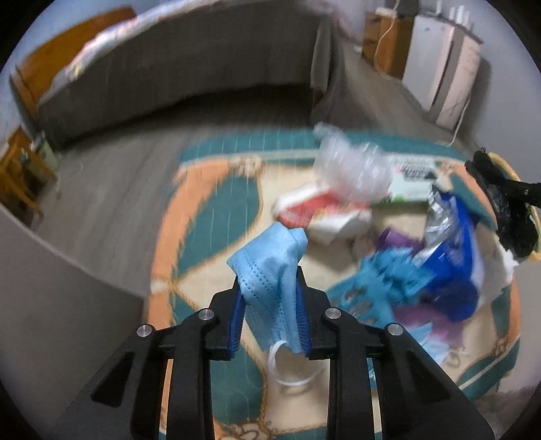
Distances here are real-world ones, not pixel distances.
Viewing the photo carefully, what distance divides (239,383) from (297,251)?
0.445ft

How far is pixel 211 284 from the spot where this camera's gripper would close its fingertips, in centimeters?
8.9

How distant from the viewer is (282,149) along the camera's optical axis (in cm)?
27.1

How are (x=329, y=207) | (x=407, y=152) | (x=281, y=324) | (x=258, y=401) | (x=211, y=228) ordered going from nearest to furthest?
(x=281, y=324) → (x=258, y=401) → (x=329, y=207) → (x=211, y=228) → (x=407, y=152)

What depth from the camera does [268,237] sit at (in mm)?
120

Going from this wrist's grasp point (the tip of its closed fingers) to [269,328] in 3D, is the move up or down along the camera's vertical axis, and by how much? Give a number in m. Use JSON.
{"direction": "down", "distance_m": 0.030}

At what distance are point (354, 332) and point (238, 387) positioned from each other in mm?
145

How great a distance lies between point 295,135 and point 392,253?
213mm

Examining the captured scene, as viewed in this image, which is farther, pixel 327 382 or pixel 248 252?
pixel 327 382

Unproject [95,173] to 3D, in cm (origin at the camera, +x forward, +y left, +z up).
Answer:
(66.3, 78.7, 22.5)

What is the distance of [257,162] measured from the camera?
26.3cm

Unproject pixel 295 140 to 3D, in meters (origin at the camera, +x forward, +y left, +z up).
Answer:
(0.277, -0.035, 0.117)

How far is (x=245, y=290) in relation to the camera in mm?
102

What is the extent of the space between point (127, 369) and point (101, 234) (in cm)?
67.6

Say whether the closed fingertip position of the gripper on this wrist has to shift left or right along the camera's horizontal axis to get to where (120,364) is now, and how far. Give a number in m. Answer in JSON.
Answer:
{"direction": "left", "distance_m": 0.049}

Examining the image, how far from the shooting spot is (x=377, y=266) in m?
0.146

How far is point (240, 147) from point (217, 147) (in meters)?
0.035

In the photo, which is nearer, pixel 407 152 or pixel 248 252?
pixel 248 252

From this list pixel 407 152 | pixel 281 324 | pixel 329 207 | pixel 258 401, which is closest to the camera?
pixel 281 324

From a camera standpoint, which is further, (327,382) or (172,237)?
(172,237)

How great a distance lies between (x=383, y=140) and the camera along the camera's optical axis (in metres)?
0.272

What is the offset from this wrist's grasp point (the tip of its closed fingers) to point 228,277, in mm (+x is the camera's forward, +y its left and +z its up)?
(66, 41, -18)

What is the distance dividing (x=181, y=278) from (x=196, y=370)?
0.540 feet

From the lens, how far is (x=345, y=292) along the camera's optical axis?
0.147m

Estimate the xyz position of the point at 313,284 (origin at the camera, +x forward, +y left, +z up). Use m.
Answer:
(0.191, -0.040, -0.058)

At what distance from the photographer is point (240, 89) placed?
34.24 inches

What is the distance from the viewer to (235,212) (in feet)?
0.766
